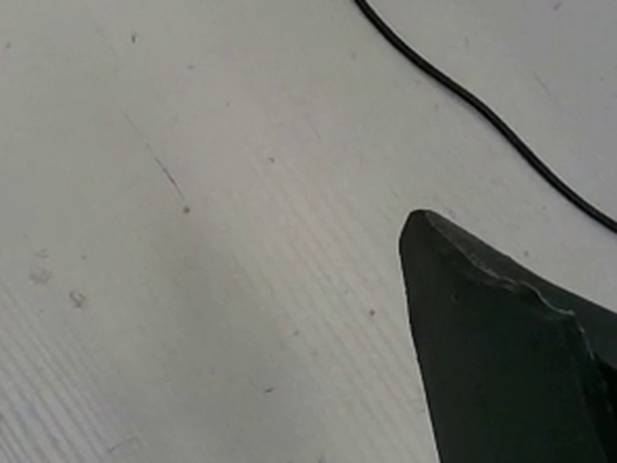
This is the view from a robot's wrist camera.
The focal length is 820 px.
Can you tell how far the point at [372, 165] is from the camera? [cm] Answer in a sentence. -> Measured from the camera, the point at [372, 165] is 29.1 cm away.
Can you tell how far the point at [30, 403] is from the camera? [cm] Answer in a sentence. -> Measured from the camera, the point at [30, 403] is 26.8 cm away.
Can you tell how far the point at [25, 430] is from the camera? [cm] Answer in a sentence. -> Measured from the camera, the point at [25, 430] is 26.7 cm away.
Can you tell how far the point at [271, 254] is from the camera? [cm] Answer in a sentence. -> Measured from the camera, the point at [271, 254] is 28.3 cm away.
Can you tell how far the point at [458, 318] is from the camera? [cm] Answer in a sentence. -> Measured from the camera, the point at [458, 318] is 12.6 cm away.
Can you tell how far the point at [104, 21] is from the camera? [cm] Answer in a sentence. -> Measured from the camera, the point at [104, 21] is 28.7 cm away.
